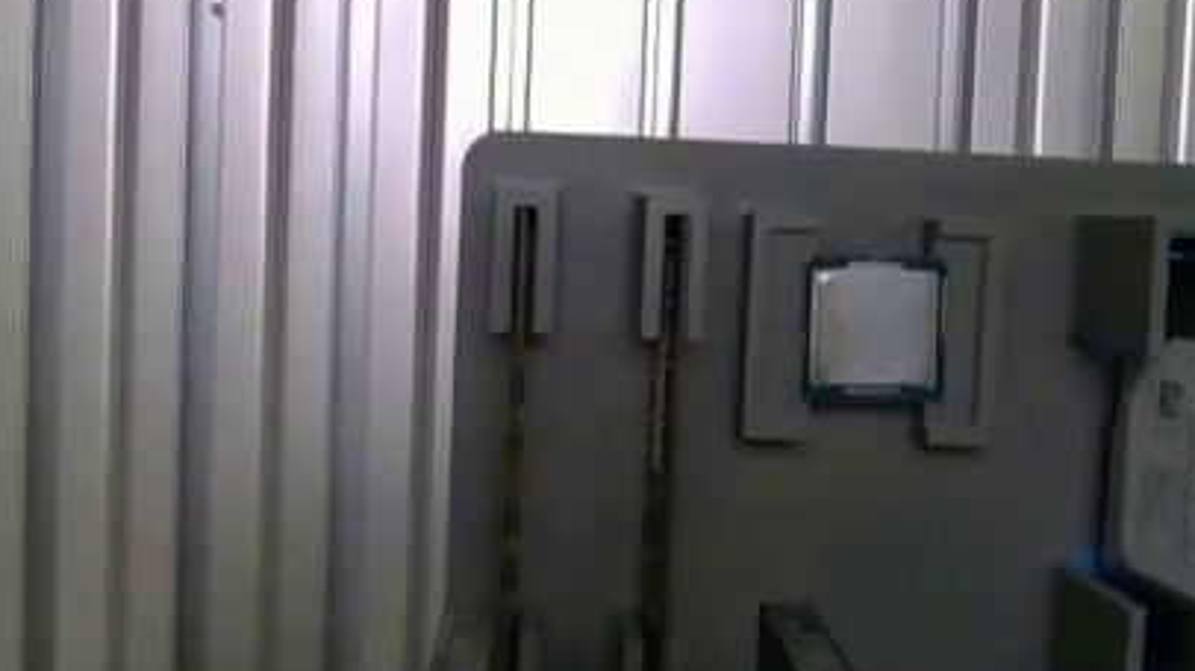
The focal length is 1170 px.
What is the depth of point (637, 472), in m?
0.299
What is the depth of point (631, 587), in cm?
30.0
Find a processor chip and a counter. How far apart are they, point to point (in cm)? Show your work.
Processor chip: pixel (875, 328), depth ≈ 28.9 cm
Counter: pixel (48, 289), depth ≈ 30.2 cm
Difference in the image plane ≈ 21.2 cm
Depth difference = 30.2 - 28.9 = 1.3 cm
Straight-line distance = √(difference in the image plane² + depth difference²) = √(21.2² + 1.3²) = 21.2 cm
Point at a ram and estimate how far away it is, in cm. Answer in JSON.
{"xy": [657, 472], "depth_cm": 29.8}
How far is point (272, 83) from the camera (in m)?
0.301
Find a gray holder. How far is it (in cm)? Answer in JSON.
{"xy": [931, 557], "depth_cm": 30.3}
